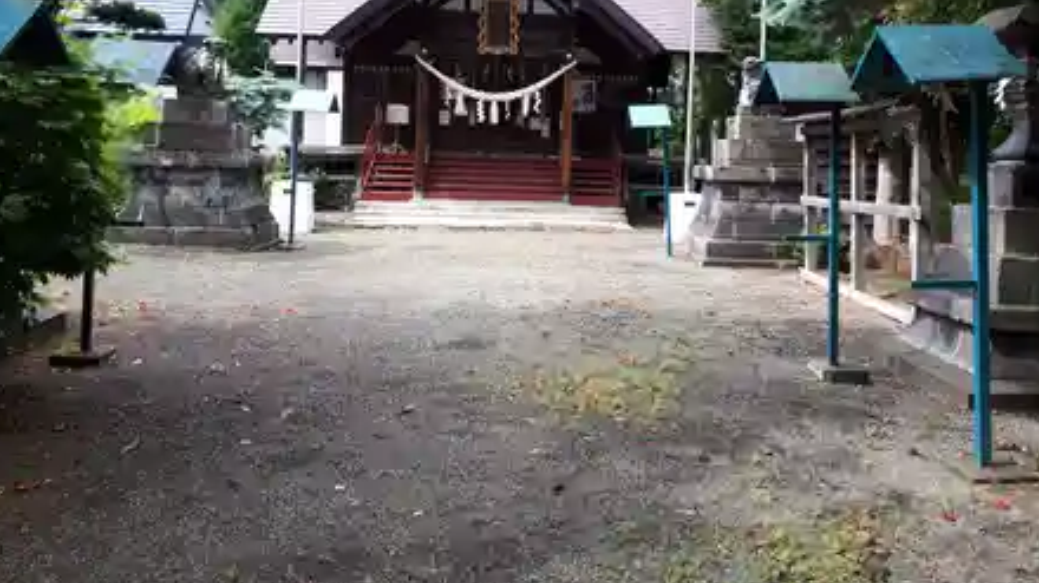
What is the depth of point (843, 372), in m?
6.316
